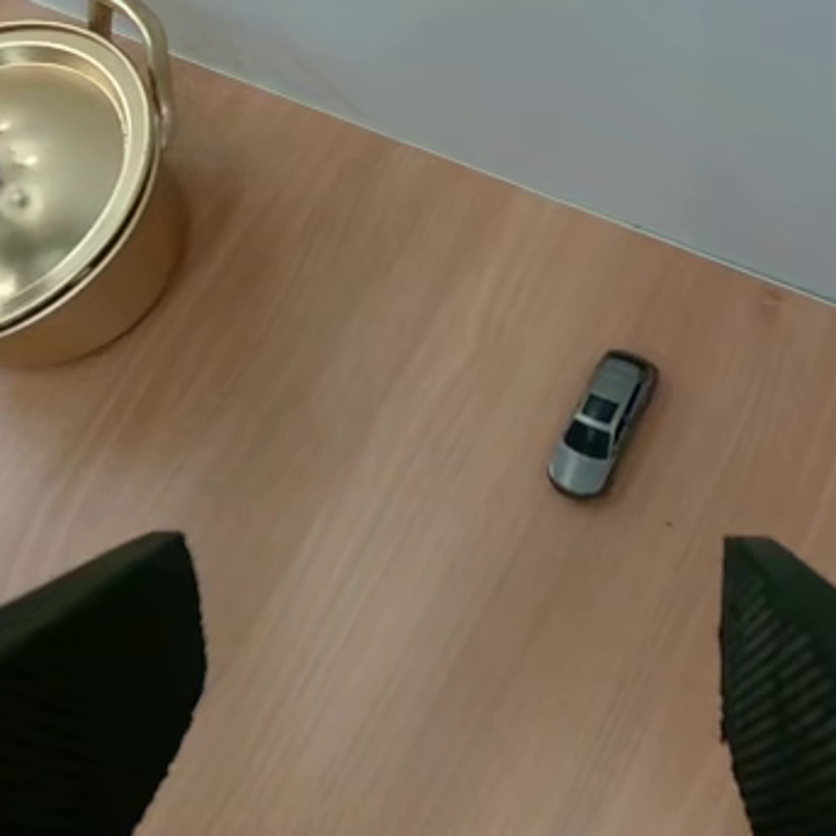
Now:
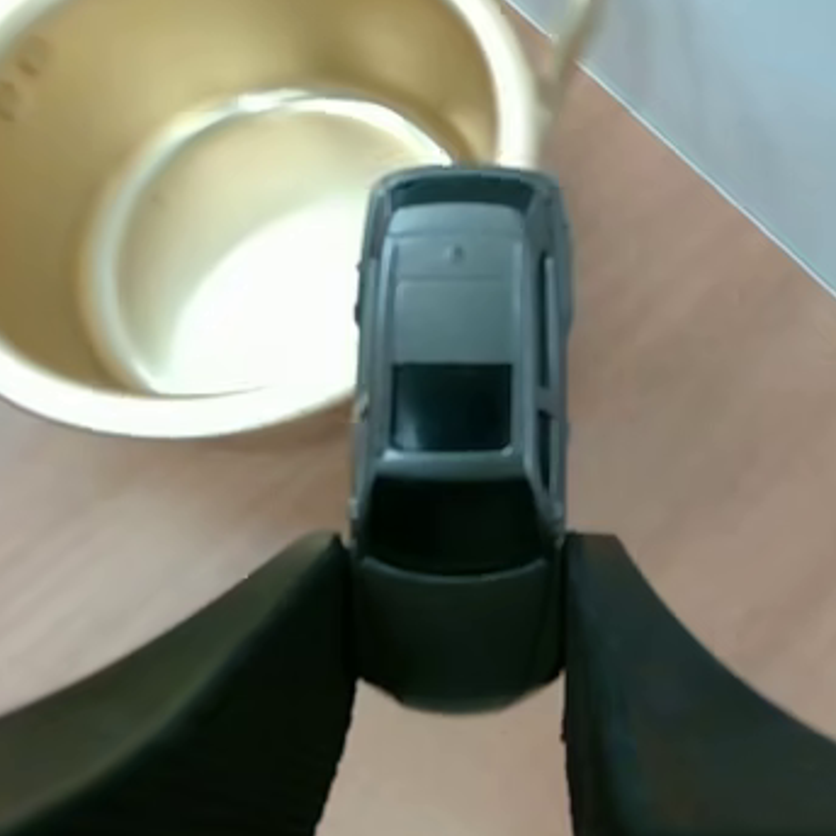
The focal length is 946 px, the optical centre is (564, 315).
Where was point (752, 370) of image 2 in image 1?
[370, 204]
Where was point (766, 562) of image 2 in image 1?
[402, 299]
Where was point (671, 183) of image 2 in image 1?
[299, 122]
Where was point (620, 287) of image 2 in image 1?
[284, 190]
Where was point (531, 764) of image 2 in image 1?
[299, 447]
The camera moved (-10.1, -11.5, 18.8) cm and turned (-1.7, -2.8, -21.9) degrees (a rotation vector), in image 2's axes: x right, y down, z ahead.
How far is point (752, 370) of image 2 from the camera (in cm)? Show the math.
Same point in image 1: (370, 204)
Lens distortion: small
Without the rotation = (370, 204) rotated by (1.7, 2.8, 21.9) degrees = (476, 121)
Shift in x = 476 − 752 = -276 px
Pixels from centre = 476 − 564 = -88 px
Depth = (focal length × move right − pixels from centre × move ahead) / shift = (946 × (-10.1) − (-88) × 18.8) / (-276) = (-9554.6 − (-1654.4)) / (-276) = -7900.2 / (-276) = 28.6 cm
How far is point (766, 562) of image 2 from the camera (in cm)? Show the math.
Same point in image 1: (402, 299)
Lens distortion: small
Without the rotation = (402, 299) rotated by (1.7, 2.8, 21.9) degrees = (471, 221)
Shift in y = 221 − 562 = -341 px
Pixels from centre = 221 − 315 = -94 px
Depth = (focal length × move down − pixels from centre × move ahead) / shift = (946 × (-11.5) − (-94) × 18.8) / (-341) = (-10879 − (-1767.2)) / (-341) = -9111.8 / (-341) = 26.7 cm
